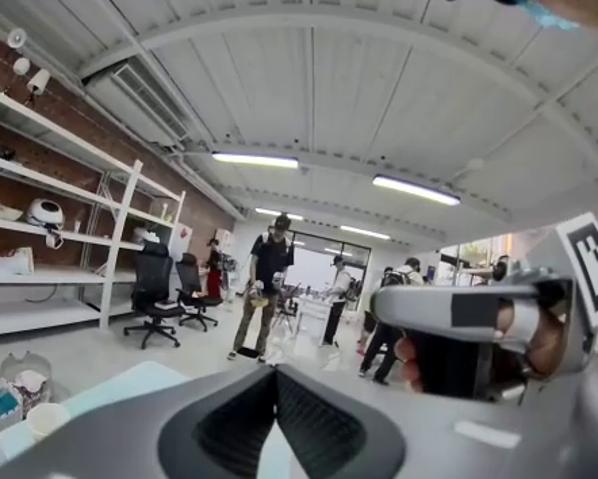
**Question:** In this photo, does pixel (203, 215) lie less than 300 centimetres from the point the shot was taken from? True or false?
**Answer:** False.

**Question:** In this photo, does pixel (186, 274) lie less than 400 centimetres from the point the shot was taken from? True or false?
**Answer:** True.

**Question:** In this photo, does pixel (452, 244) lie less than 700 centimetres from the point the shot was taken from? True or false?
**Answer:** True.

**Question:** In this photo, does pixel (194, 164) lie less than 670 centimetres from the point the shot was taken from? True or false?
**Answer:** True.

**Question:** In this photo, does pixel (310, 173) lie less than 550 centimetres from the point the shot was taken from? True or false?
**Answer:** True.

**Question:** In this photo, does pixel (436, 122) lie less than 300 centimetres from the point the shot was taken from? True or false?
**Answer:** True.

